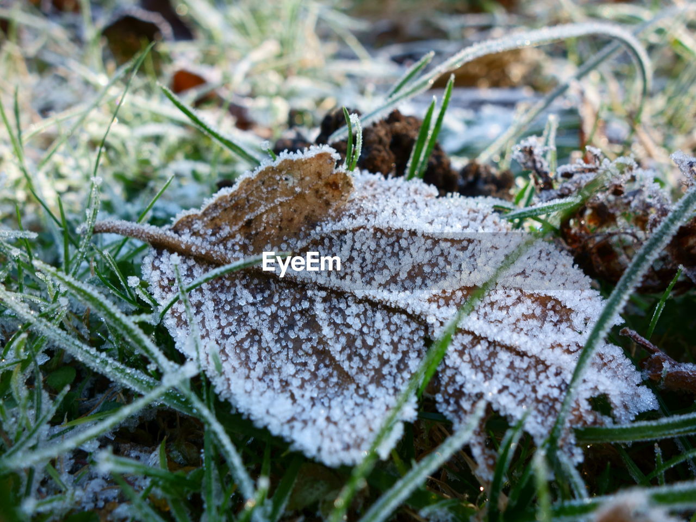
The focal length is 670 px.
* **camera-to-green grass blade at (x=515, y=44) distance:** 4.3 inches.
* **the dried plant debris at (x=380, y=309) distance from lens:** 3.1 inches.
